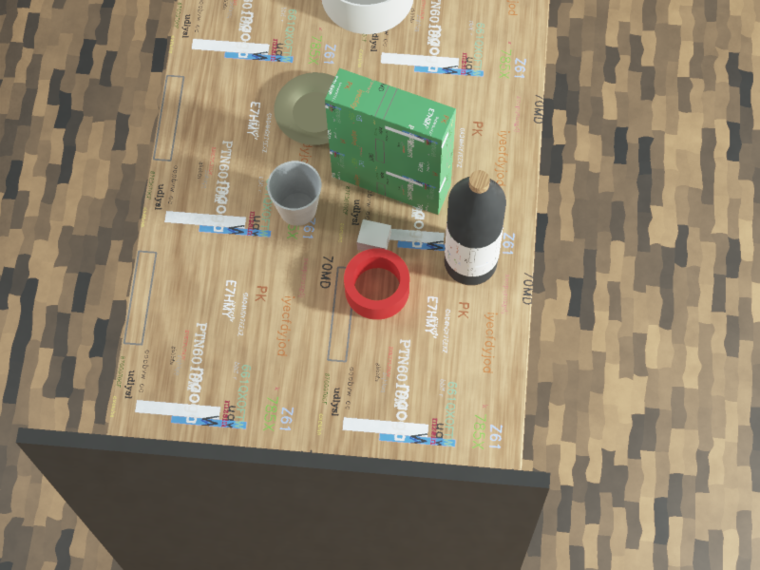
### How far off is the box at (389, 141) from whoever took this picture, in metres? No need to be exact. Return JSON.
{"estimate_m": 2.4}

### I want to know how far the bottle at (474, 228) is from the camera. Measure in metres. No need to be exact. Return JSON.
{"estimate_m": 2.3}

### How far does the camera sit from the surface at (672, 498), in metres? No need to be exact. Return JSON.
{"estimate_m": 3.2}

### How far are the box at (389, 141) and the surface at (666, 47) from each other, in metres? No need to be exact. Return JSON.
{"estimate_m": 1.4}

